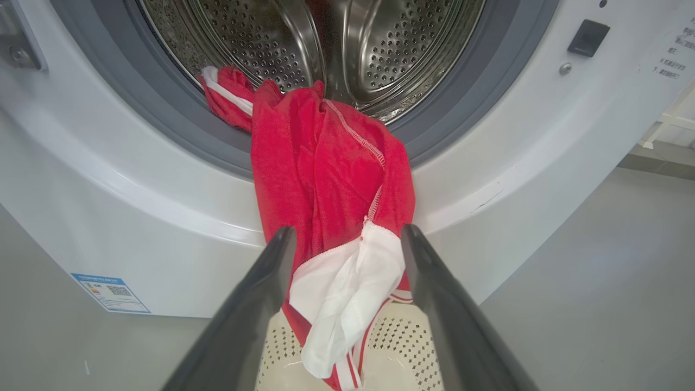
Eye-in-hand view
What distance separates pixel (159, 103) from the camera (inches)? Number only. 8.0
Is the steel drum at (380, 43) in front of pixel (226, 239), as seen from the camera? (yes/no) no
